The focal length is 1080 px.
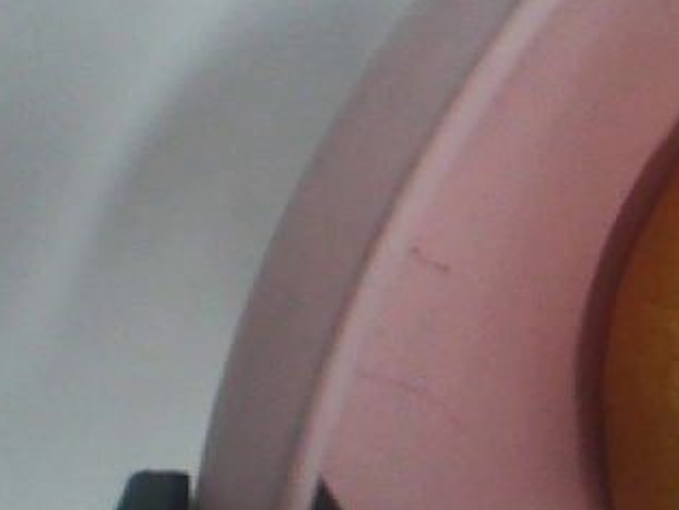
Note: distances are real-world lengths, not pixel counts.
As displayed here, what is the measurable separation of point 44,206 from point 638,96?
0.123 metres

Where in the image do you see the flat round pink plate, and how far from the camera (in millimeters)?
(478, 333), 139 millimeters

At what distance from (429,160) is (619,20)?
0.057m

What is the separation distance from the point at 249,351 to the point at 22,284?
4.94 inches

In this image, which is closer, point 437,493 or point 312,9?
point 437,493

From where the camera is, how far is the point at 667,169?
0.154 meters

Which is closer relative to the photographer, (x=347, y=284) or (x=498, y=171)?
(x=347, y=284)

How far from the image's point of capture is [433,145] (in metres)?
0.091

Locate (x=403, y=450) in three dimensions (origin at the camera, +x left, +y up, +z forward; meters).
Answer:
(-0.008, -0.024, 0.131)

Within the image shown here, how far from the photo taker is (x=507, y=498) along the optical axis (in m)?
0.146

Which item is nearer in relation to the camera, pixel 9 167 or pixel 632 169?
pixel 632 169

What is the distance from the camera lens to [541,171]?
139 mm

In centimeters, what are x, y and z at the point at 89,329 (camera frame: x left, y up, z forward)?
(5.3, -1.6, 22.7)

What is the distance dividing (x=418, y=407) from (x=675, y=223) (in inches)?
1.73

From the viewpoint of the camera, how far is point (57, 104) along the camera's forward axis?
8.55 inches

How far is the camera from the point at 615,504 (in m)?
0.158

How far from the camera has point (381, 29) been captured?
0.275 m

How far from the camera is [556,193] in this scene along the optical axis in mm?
142
